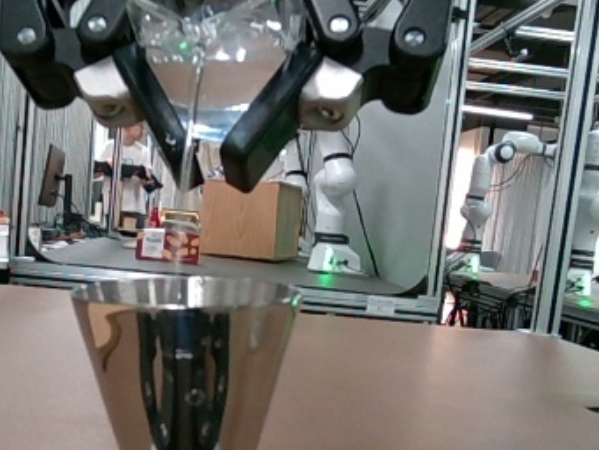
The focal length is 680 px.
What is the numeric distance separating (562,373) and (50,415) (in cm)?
71.1

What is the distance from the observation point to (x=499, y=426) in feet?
2.06

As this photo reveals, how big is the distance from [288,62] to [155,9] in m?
0.05

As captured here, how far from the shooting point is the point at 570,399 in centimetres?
77.3

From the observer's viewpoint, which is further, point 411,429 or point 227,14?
point 411,429

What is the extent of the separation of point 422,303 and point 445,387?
1.15m

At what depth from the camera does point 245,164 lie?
0.23 meters

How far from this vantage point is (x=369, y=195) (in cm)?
261.3

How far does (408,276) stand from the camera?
7.203 feet

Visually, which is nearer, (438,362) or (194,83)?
(194,83)

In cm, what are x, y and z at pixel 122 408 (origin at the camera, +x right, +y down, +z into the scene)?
(-3.2, 3.3, 11.7)

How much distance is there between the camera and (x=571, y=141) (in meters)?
1.32

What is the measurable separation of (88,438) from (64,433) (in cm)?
1.9

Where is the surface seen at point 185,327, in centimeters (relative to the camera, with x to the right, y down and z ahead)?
(-1.9, 1.7, 11.0)

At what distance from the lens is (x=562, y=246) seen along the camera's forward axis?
1320 millimetres

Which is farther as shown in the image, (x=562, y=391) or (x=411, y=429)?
(x=562, y=391)

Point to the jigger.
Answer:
(185, 373)

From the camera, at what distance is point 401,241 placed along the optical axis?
93.07 inches
